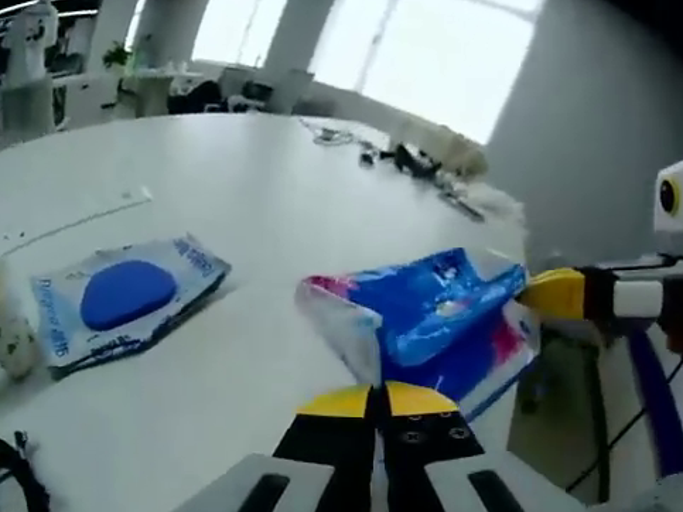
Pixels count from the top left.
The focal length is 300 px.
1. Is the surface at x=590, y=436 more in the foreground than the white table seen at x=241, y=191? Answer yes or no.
No
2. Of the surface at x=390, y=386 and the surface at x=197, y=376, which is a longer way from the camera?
The surface at x=197, y=376
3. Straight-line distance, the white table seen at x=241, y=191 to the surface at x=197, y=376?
37.2 centimeters
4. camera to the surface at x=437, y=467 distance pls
5.6 centimeters
